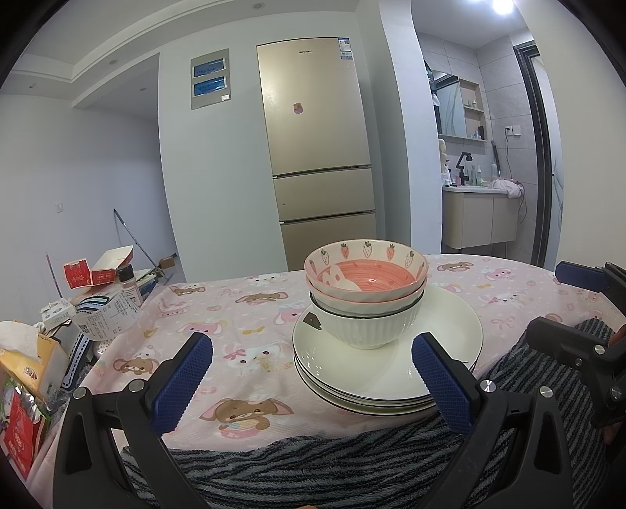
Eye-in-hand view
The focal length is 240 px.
In this image, the surface at (x=238, y=240) is behind the surface at (x=290, y=74) by roughly 32.7 inches.
Of the surface at (x=417, y=423) and the surface at (x=179, y=390), the one with the larger depth is the surface at (x=417, y=423).
Comparing the surface at (x=144, y=91) with the surface at (x=312, y=112), the object at greater depth is the surface at (x=144, y=91).
The surface at (x=405, y=400) appears at a camera distance of 5.9 inches.
